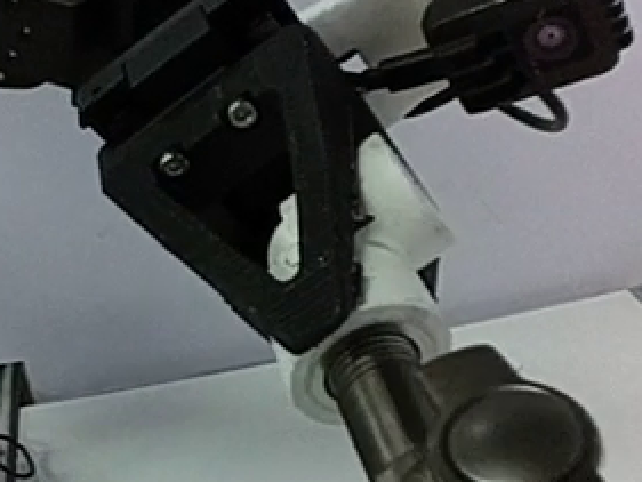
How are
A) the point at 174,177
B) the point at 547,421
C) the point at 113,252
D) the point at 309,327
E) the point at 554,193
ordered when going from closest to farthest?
the point at 547,421 < the point at 309,327 < the point at 174,177 < the point at 113,252 < the point at 554,193

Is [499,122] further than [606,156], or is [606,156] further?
[606,156]

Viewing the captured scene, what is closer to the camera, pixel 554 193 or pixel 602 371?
pixel 602 371

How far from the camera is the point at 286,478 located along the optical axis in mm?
671

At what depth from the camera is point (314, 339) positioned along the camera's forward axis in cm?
15.6

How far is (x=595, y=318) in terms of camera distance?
0.860 metres

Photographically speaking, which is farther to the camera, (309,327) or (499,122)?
(499,122)

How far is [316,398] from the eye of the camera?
0.550 ft

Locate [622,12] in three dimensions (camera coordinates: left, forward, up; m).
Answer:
(-0.081, 0.196, 0.062)

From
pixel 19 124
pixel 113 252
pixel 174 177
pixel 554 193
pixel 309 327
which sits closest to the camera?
pixel 309 327

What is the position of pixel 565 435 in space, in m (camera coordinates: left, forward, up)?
(-0.025, 0.077, -0.020)

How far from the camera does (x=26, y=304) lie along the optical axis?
2.421ft

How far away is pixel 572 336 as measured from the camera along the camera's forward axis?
836 millimetres

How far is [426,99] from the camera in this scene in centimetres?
23.2

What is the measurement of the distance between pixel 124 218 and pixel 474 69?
560 mm

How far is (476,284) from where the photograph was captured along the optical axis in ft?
2.826

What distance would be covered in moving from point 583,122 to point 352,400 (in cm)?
73.1

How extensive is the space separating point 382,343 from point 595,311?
2.568 feet

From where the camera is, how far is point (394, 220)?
18.8 cm

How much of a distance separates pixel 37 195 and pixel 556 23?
23.13 inches

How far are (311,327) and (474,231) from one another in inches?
27.40

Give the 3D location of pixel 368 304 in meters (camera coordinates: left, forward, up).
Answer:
(-0.010, 0.157, -0.013)

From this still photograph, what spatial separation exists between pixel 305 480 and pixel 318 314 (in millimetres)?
547
